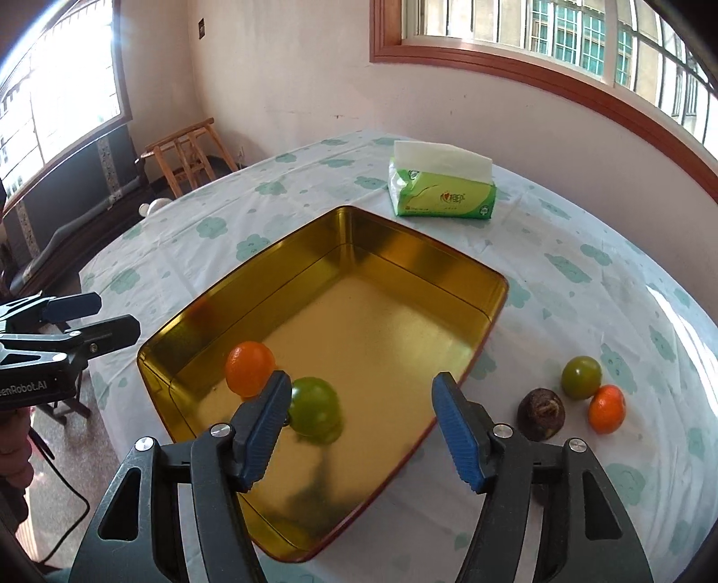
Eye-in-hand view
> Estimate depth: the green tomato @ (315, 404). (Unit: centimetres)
~15.3cm
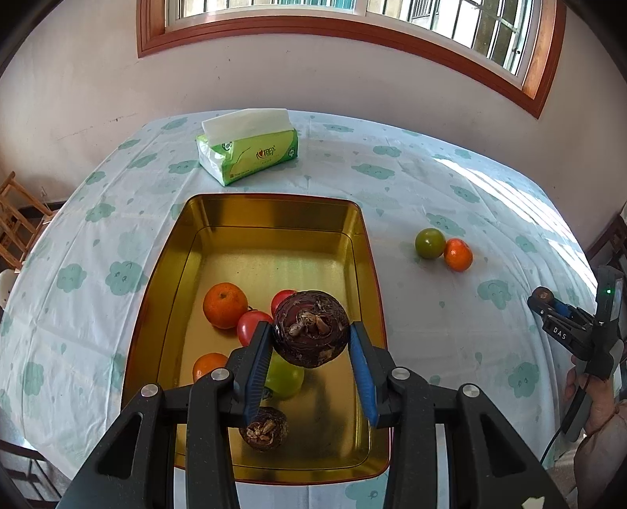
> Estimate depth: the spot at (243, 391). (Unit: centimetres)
~6.7cm
